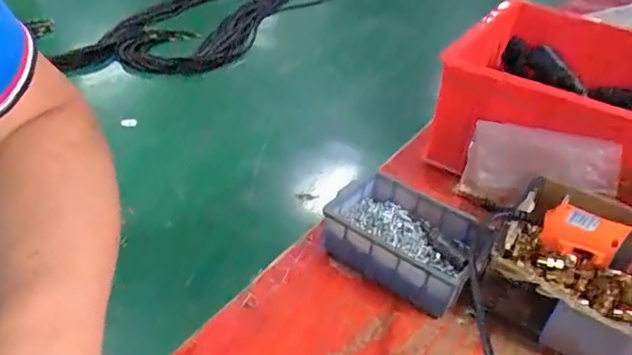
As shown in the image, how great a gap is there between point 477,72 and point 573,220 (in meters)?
0.192

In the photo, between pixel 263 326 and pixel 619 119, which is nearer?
pixel 263 326

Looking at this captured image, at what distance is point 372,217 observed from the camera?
0.545 m

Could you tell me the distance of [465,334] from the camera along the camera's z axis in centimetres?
47.3

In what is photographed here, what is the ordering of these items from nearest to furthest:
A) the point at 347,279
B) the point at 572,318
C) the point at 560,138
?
the point at 572,318 → the point at 347,279 → the point at 560,138

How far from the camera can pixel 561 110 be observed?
0.572 metres

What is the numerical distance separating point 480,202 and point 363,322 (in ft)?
0.767

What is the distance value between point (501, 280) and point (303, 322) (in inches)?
6.87

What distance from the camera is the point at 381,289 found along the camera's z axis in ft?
1.698

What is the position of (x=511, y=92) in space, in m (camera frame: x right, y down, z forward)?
(0.218, -0.094, 0.602)

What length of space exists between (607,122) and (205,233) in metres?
1.374

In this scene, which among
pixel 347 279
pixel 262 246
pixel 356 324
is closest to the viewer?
pixel 356 324

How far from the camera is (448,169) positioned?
2.189 ft

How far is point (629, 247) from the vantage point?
0.471 m

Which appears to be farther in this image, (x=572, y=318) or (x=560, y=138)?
(x=560, y=138)

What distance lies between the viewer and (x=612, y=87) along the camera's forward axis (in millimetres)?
743

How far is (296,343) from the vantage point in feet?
1.491

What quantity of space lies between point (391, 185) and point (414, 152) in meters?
0.147

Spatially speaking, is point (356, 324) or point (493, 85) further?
point (493, 85)

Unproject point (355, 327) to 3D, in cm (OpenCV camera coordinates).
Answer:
(3.4, 13.1, 47.2)

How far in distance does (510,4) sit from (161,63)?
2.251m

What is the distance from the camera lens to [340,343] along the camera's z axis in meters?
0.455

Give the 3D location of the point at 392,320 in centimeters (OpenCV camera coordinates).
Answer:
(6.9, 12.8, 48.4)
